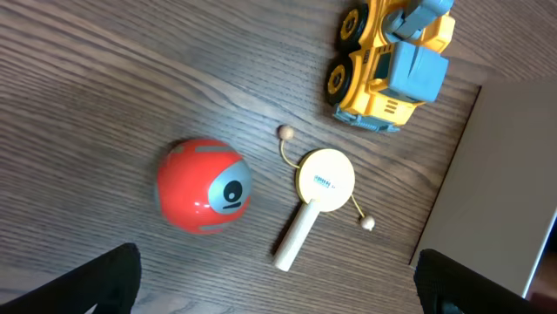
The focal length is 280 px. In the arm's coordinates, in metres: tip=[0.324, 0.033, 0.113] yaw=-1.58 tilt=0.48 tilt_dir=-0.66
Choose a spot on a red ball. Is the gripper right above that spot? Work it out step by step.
Red ball: pixel (204, 178)
Where the gripper would land: (241, 205)
Gap right in the image ≈ -0.020 m
Gap up in the image ≈ 0.018 m
Image right, in the arm's axes = (cos(yaw), sin(yaw)) = (cos(-1.58), sin(-1.58)) = (-0.009, -1.000)
Image up, in the arm's axes = (-sin(yaw), cos(yaw)) = (1.000, -0.009)
Move = gap right * image right + gap up * image up = -0.020 * (-0.009, -1.000) + 0.018 * (1.000, -0.009) = (0.018, 0.020) m
New position = tip + move = (0.324, 0.033) + (0.018, 0.020) = (0.342, 0.053) m
Distance to move = sqrt(0.018^2 + 0.020^2) = 0.027 m
Lined up (within 0.02 m)? 0.027 >= 0.02, so no
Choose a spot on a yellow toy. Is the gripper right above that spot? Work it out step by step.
Yellow toy: pixel (385, 75)
Where the gripper would land: (241, 205)
Gap right in the image ≈ 0.089 m
Gap up in the image ≈ 0.079 m
Image right, in the arm's axes = (cos(yaw), sin(yaw)) = (cos(-1.58), sin(-1.58)) = (-0.009, -1.000)
Image up, in the arm's axes = (-sin(yaw), cos(yaw)) = (1.000, -0.009)
Move = gap right * image right + gap up * image up = 0.089 * (-0.009, -1.000) + 0.079 * (1.000, -0.009) = (0.078, -0.090) m
New position = tip + move = (0.324, 0.033) + (0.078, -0.090) = (0.402, -0.057) m
Distance to move = sqrt(0.078^2 + (-0.090)^2) = 0.119 m
Lined up (within 0.02 m)? 0.119 >= 0.02, so no
